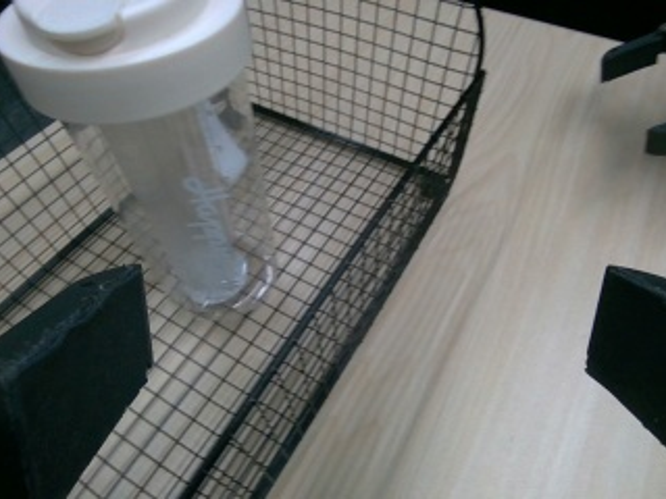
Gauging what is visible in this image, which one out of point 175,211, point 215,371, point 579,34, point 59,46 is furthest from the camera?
point 579,34

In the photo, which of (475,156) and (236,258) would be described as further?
(475,156)

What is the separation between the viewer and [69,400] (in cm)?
6.3

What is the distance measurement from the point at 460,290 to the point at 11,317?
0.295 metres

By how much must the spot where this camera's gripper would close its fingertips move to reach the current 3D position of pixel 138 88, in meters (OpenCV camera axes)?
(-0.069, -0.058, 0.027)

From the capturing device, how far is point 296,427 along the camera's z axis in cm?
24.7

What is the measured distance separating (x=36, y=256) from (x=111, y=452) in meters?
0.159

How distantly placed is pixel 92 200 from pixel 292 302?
0.186 meters

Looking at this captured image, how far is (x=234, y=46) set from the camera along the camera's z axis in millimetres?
154

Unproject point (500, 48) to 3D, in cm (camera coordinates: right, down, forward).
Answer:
(16.9, -20.2, 45.4)

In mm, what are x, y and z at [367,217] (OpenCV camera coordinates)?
(25, -24, 333)

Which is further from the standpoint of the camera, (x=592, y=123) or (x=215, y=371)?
(x=592, y=123)

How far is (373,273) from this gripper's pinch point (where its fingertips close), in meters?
0.184

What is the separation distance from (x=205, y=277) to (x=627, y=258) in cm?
27.7

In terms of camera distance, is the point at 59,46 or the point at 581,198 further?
the point at 581,198

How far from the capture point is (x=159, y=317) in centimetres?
28.9

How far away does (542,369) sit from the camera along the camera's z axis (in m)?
0.265

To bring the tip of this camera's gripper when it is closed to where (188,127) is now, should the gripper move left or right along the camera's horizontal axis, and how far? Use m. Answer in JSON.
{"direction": "left", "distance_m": 0.061}

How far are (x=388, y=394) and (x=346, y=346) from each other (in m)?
0.036

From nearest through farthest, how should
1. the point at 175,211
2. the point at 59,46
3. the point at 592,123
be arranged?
1. the point at 59,46
2. the point at 175,211
3. the point at 592,123

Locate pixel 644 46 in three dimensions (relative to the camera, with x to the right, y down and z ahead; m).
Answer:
(0.229, -0.149, 0.332)

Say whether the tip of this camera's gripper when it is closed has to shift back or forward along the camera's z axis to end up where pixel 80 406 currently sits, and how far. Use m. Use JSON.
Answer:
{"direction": "back", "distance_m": 0.048}

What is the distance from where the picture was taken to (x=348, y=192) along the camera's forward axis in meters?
0.347

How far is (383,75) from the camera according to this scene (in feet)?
1.423

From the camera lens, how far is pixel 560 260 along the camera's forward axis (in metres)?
0.307

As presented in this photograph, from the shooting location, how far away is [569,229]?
322mm
